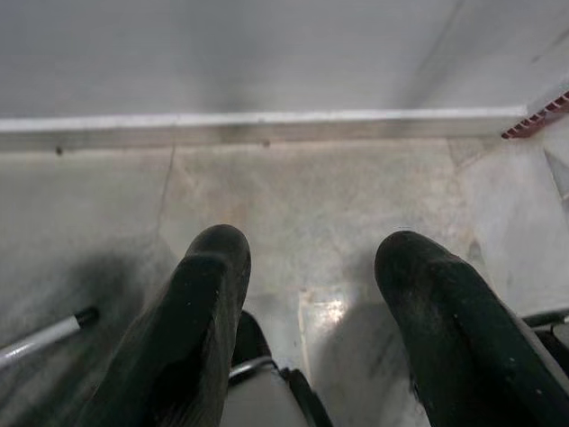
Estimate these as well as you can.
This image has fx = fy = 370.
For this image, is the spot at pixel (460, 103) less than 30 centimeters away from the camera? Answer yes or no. no
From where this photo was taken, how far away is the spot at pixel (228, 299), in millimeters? 72 millimeters.
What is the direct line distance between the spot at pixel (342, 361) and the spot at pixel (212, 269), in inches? Somewhere around 23.4 inches.
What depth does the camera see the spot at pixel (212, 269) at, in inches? About 2.8 inches.
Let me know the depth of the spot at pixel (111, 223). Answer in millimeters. I'd estimate 619 millimeters.
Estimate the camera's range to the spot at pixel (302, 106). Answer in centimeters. It's roughly 59.6 centimeters from the lens.
